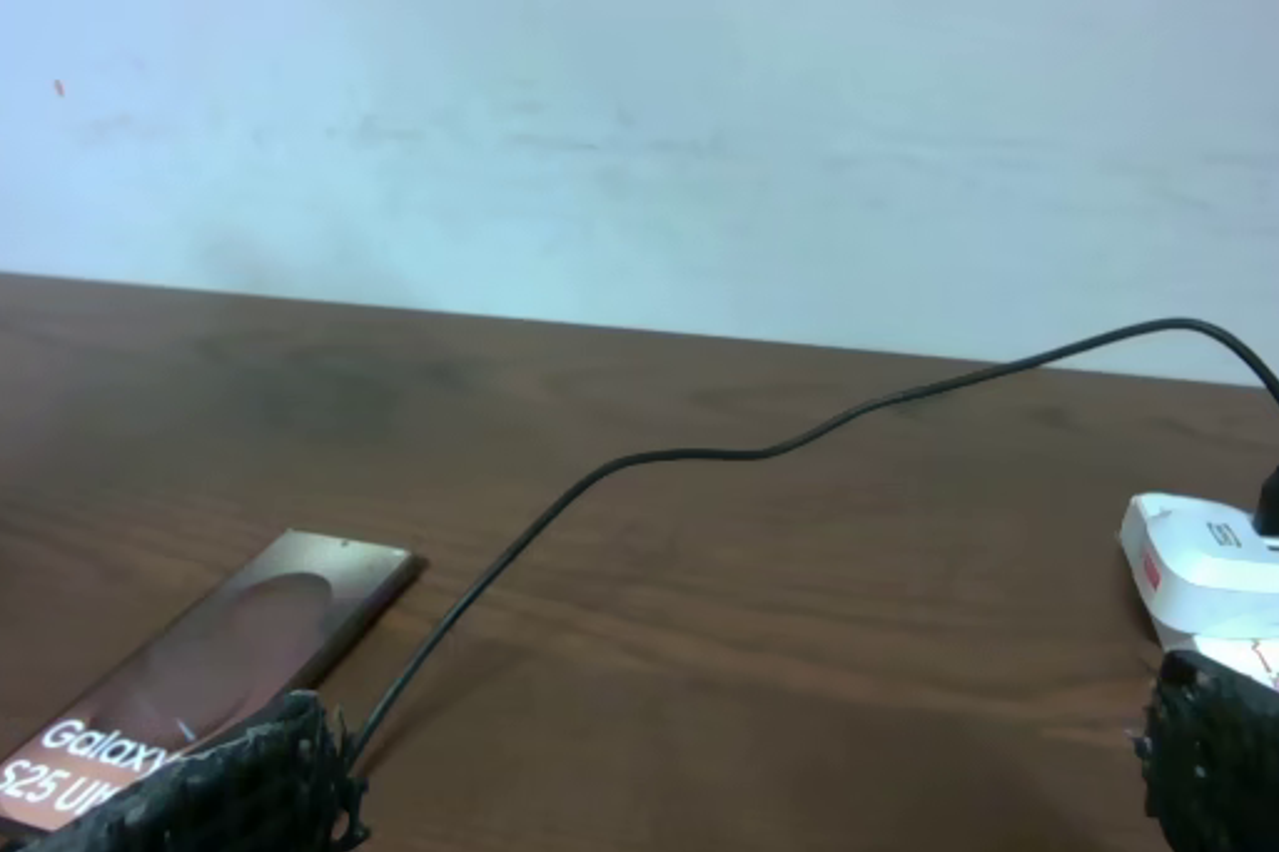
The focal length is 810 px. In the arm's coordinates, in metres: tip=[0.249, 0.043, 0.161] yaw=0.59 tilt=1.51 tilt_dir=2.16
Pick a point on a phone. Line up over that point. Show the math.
Phone: at (260, 636)
Where the gripper would land: below the picture
Offset right in the picture ~ -0.182 m
Offset up in the picture ~ 0.181 m
Picture right, in the arm's axes = (cos(yaw), sin(yaw)) = (cos(0.59), sin(0.59)) = (0.831, 0.556)
Picture up, in the arm's axes = (-sin(yaw), cos(yaw)) = (-0.556, 0.831)
Move = offset right * picture right + offset up * picture up = -0.182 * (0.831, 0.556) + 0.181 * (-0.556, 0.831) = (-0.252, 0.049) m
Target = tip + move = (0.249, 0.043) + (-0.252, 0.049) = (-0.003, 0.092) m
Length of the move = sqrt((-0.252)**2 + 0.049**2) = 0.257 m
Lined up to begin with (within 0.02 m)? 0.257 >= 0.02, so no
